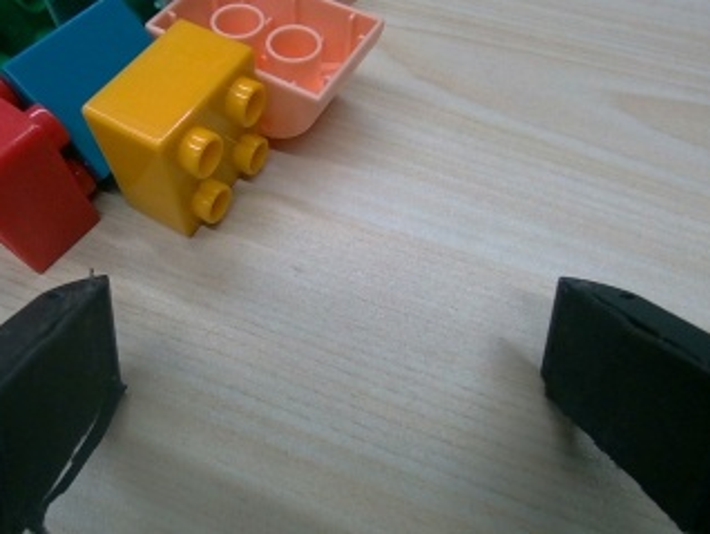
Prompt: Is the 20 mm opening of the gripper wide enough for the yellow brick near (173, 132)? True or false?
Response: false

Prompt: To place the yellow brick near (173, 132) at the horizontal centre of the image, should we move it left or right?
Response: right

